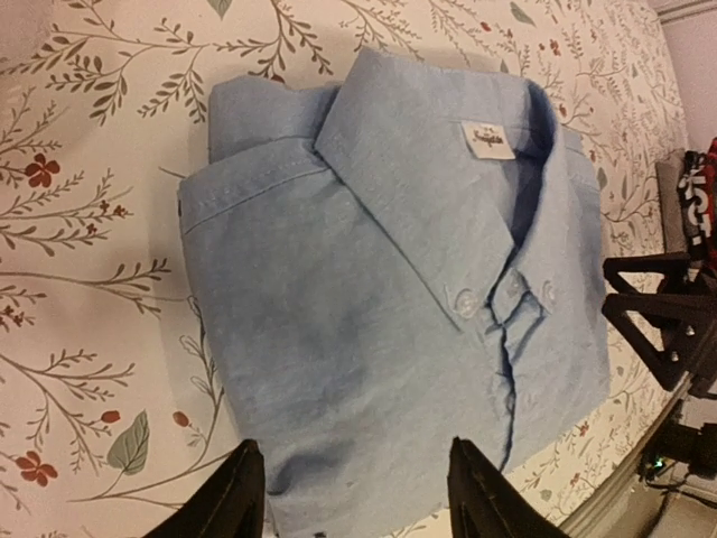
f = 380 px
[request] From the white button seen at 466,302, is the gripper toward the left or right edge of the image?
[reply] Left
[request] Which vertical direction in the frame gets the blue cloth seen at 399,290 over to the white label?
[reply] Up
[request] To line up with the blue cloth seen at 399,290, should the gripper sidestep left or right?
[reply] Right
